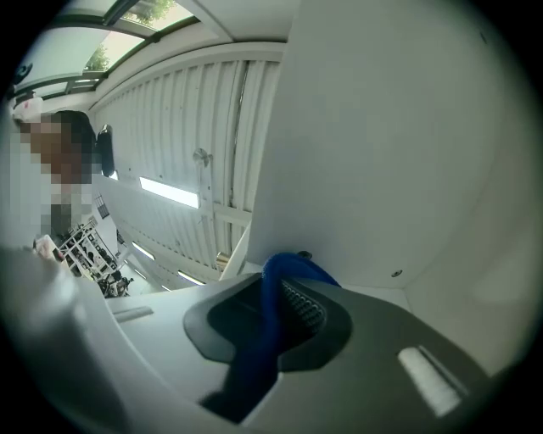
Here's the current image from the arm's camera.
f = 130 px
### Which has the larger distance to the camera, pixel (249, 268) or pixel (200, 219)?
pixel (200, 219)

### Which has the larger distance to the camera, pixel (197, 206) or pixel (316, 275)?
pixel (197, 206)

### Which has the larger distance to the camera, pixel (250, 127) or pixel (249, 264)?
pixel (250, 127)

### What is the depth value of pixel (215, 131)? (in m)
1.26

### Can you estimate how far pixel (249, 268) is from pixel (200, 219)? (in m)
2.19

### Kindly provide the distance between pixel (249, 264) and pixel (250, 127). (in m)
1.49

